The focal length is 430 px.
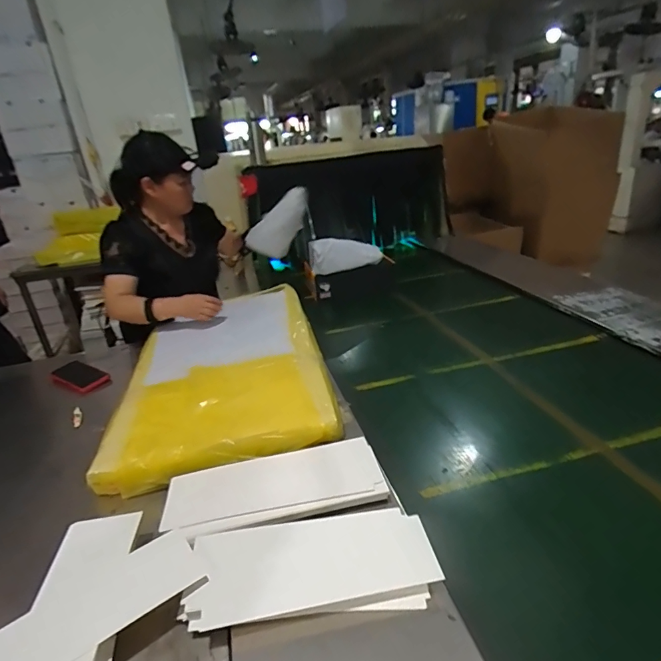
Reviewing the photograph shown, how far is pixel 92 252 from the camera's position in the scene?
2.448 metres

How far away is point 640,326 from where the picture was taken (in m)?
1.172

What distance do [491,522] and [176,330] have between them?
3.385ft

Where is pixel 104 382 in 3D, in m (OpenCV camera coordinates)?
(-0.639, 0.146, 1.214)

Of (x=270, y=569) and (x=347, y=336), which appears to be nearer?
(x=270, y=569)

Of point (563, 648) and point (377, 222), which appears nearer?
point (563, 648)

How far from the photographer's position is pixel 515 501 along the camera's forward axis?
2.364ft

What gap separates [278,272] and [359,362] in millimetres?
1174

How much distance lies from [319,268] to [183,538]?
1115 millimetres

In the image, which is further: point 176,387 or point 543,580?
point 176,387

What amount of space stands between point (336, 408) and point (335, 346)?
1.571ft

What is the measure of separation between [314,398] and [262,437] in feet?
0.415

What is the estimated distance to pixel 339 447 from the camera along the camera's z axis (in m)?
0.775

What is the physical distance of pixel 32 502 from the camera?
0.879m

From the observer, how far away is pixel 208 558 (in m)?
0.587

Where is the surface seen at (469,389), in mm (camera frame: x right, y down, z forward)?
(347, 147, 1071)

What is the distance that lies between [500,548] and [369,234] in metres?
1.903

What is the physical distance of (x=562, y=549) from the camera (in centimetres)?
64.6

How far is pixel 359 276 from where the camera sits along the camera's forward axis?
1.654m

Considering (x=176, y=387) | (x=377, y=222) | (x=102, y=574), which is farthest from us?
(x=377, y=222)

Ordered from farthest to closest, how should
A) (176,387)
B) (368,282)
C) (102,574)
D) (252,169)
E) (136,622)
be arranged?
(252,169) → (368,282) → (176,387) → (102,574) → (136,622)

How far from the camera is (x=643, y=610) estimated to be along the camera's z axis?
55.2 centimetres

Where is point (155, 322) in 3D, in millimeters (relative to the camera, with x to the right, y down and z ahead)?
(-544, -24, 1332)
